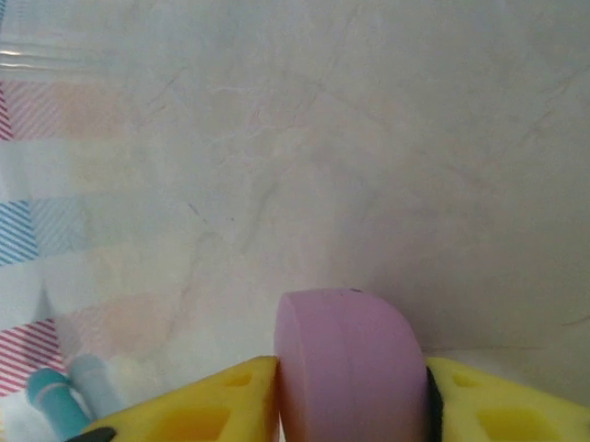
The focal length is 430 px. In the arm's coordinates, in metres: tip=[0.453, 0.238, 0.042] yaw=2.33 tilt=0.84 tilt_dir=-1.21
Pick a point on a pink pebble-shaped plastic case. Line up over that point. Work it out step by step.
Pink pebble-shaped plastic case: pixel (351, 349)
Where the gripper would land: (352, 381)
Gap right in the image ~ 0.007 m
Gap up in the image ~ 0.013 m
Image right, in the arm's axes = (cos(yaw), sin(yaw)) = (cos(2.33), sin(2.33)) = (-0.688, 0.725)
Image up, in the arm's axes = (-sin(yaw), cos(yaw)) = (-0.725, -0.688)
Move = gap right * image right + gap up * image up = 0.007 * (-0.688, 0.725) + 0.013 * (-0.725, -0.688) = (-0.014, -0.004) m
Goal = tip + move = (0.453, 0.238) + (-0.014, -0.004) = (0.439, 0.234) m
Length of the move = sqrt((-0.014)**2 + (-0.004)**2) = 0.015 m
Already lined up (within 0.02 m)? 0.015 < 0.02, so yes
